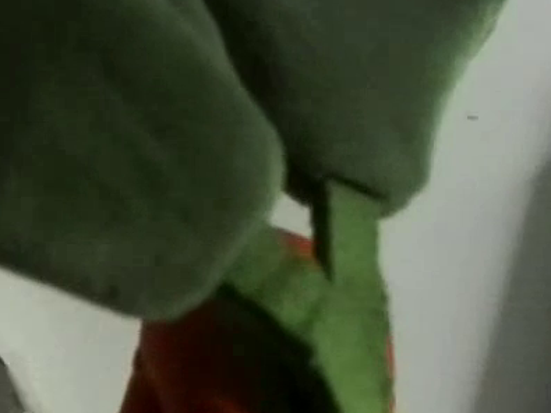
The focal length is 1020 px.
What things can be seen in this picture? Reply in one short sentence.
Two dark green rounded gripper fingers and a soft-looking red and green object are in view over a pale surface.

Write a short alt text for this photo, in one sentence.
A blurry close-up of dark green gripper fingers by a soft red and green object.

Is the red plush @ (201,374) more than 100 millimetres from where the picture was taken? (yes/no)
yes

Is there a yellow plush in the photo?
No, there isn't one.

